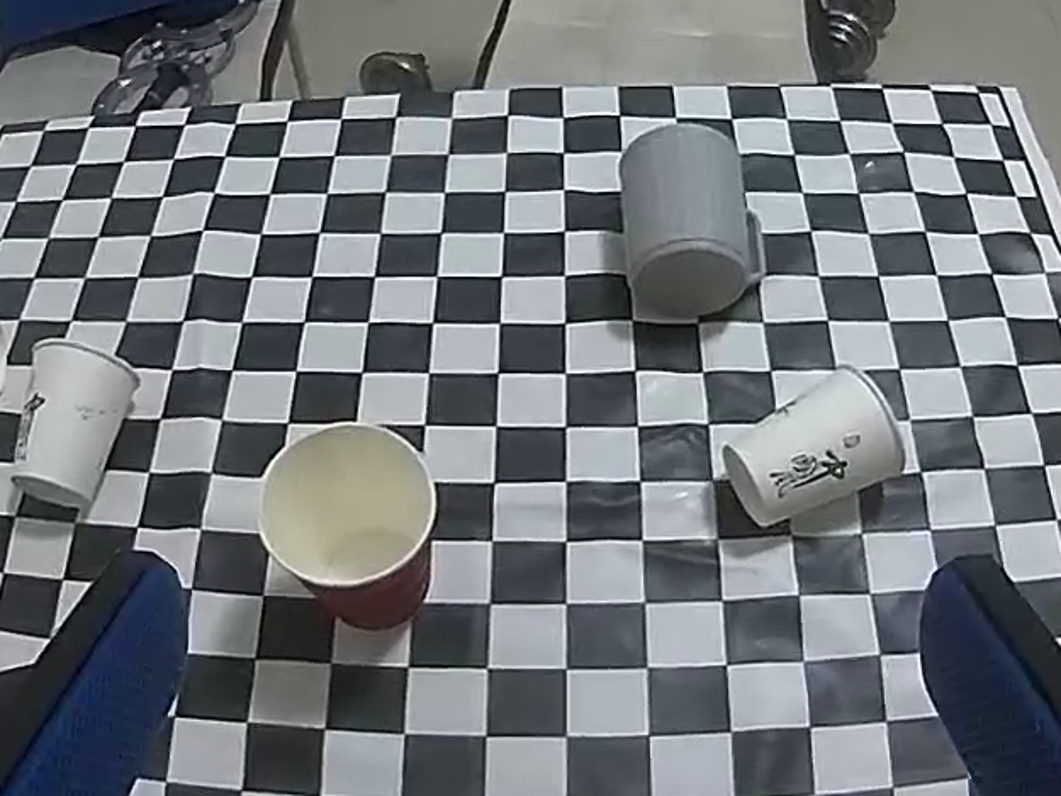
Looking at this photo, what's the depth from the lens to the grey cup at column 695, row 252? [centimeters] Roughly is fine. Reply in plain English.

The camera's distance to the grey cup at column 695, row 252 comes out to 66 centimeters.

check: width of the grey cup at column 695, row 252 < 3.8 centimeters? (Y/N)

N

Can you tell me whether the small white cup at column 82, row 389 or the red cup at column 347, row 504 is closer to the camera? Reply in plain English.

Between the small white cup at column 82, row 389 and the red cup at column 347, row 504, the one that comes first in depth is the red cup.

